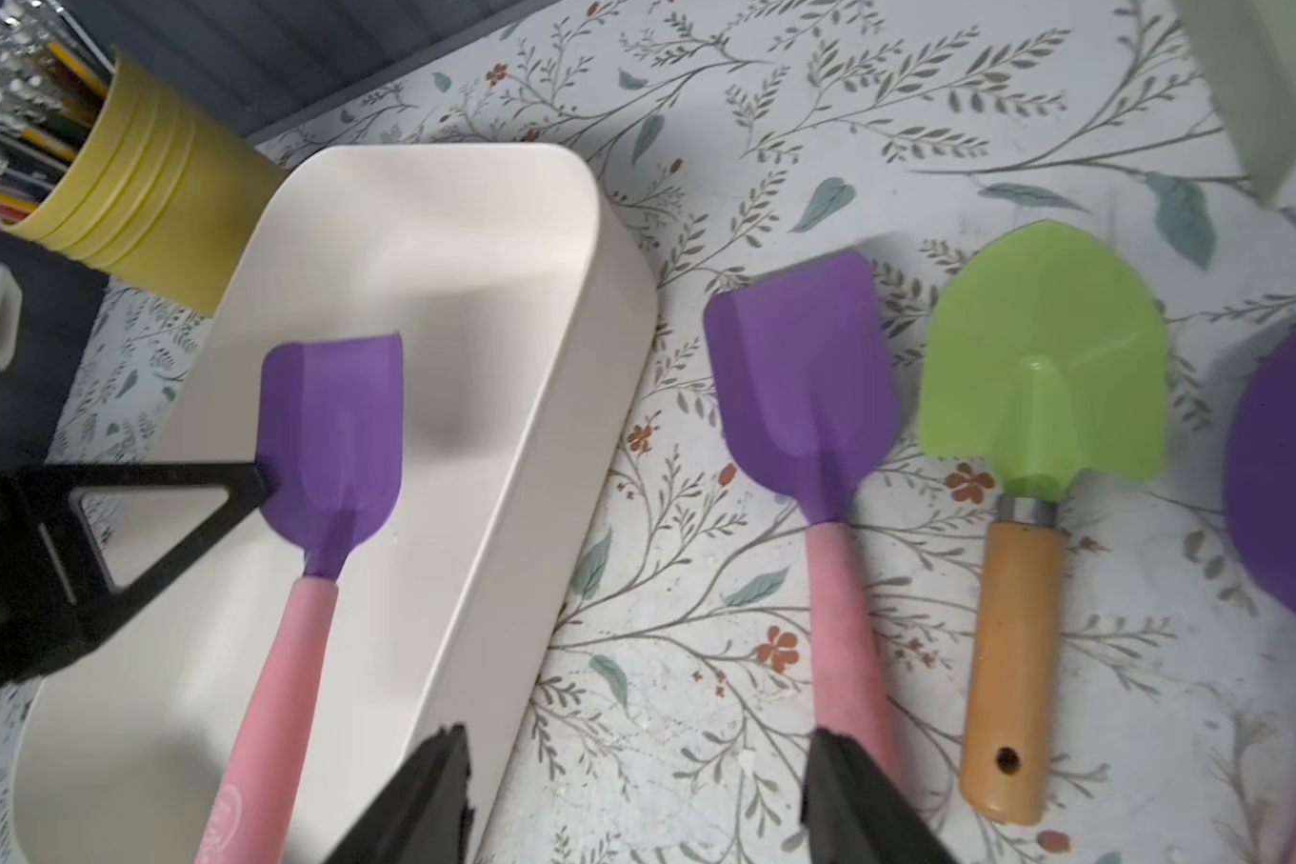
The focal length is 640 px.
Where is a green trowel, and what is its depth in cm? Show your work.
Pixel: (1044, 394)
Endpoints: (1017, 823), (1054, 222)
Size in the image = sqrt((1054 - 1017)**2 + (823 - 222)**2) = 602 px
Real size ~ 19.1 cm
Distance = focal length * real size / size in the image = 640 * 19.1 / 602 = 20.3 cm
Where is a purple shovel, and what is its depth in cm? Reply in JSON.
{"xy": [332, 386], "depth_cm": 26.6}
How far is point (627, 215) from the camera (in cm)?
35.1
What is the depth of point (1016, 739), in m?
0.185
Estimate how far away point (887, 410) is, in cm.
24.1
